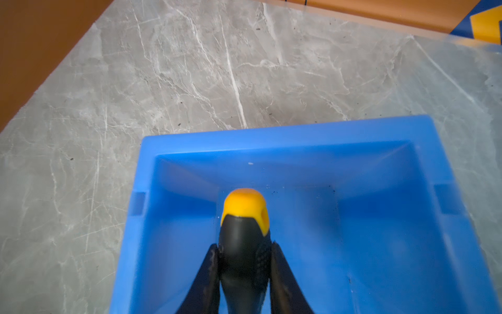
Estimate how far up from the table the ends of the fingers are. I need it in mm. I'd estimate 94 millimetres.
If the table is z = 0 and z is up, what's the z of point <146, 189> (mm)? Its height is 110 millimetres.
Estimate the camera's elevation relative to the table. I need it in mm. It's 198 millimetres up.
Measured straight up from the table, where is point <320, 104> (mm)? Its height is 0 millimetres.
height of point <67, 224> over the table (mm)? It's 0 millimetres up.
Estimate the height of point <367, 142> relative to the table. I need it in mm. It's 111 millimetres up.
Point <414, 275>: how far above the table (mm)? Its height is 89 millimetres.
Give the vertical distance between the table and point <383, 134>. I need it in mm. It's 111 millimetres up.
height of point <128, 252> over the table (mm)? It's 112 millimetres up.
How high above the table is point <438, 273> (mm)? It's 103 millimetres up.
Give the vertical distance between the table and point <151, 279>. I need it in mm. Its height is 95 millimetres.
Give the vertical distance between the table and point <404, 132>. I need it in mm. It's 111 millimetres up.
